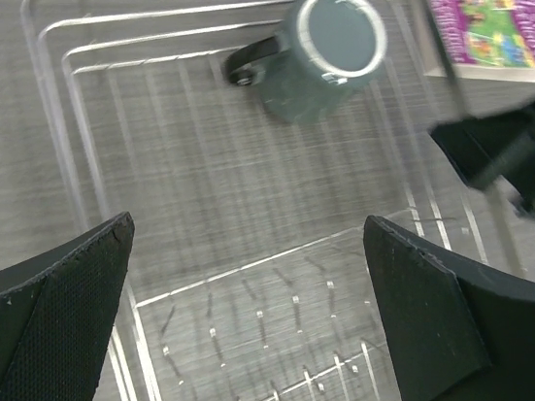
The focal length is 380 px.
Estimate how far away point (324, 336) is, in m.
0.355
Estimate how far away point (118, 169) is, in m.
0.323
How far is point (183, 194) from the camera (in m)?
0.336
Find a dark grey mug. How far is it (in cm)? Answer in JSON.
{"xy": [323, 53], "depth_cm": 27.0}
